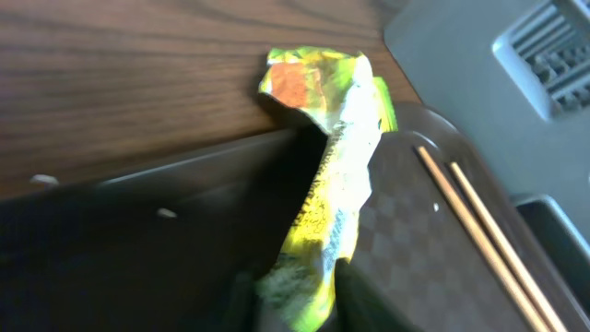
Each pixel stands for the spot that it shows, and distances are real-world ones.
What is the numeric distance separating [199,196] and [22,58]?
94 millimetres

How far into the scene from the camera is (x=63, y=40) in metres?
0.14

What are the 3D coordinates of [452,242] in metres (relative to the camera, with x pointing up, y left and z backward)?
(-0.046, -0.093, -0.180)

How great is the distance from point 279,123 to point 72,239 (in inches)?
4.20

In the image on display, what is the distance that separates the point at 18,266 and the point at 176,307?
5.1 centimetres

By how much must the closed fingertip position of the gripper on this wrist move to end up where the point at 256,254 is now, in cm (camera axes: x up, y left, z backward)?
(-0.4, 1.7, -3.4)

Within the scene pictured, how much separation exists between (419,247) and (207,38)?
170 millimetres

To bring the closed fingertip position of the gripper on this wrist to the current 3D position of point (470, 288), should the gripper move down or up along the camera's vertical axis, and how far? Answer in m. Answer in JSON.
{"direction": "down", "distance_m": 0.036}

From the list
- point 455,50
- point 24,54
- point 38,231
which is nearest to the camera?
point 38,231

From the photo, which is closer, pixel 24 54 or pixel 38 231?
pixel 38 231

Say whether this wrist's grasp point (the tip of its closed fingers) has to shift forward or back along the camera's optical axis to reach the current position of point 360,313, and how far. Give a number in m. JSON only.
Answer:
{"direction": "back", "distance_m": 0.035}

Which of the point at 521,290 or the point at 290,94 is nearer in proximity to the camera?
the point at 290,94

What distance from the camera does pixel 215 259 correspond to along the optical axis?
12.0cm

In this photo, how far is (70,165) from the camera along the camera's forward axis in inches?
4.53

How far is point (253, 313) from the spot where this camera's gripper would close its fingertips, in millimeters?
18

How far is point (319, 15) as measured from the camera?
232 millimetres

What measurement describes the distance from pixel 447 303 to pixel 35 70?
0.737ft

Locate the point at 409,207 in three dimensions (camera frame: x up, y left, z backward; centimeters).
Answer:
(-2.5, -6.7, -17.8)

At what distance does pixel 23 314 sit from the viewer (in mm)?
91

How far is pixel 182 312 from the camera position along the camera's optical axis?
0.11 meters

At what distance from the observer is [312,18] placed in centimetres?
22.5

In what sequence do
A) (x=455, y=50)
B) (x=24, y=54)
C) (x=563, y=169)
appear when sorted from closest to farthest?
1. (x=24, y=54)
2. (x=563, y=169)
3. (x=455, y=50)

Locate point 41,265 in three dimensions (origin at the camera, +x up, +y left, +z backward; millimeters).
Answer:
(-32, 84, -97)

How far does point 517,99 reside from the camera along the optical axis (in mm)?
190

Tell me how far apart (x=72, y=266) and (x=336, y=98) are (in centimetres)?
11.8

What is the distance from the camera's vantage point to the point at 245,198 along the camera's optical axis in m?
0.14

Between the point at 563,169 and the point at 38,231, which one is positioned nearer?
the point at 38,231
